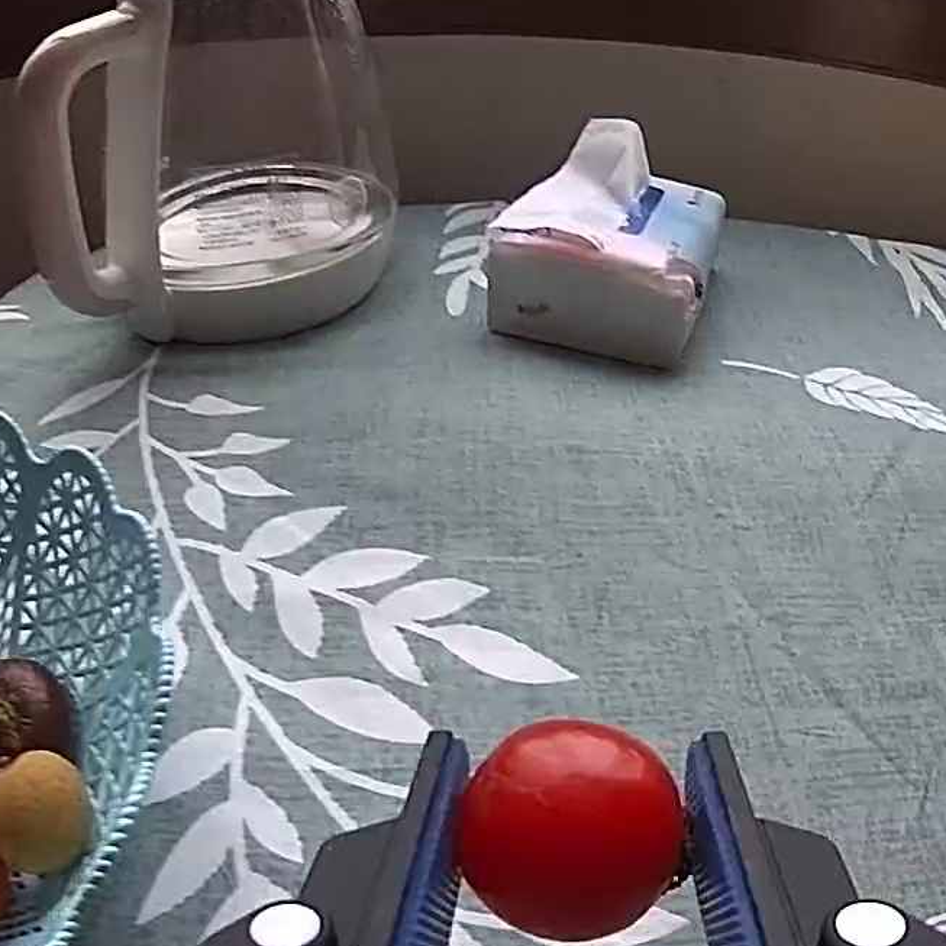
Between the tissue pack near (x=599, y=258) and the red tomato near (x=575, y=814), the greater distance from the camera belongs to the tissue pack.
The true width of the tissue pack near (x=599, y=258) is 101 mm.
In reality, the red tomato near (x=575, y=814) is 28 mm wide.
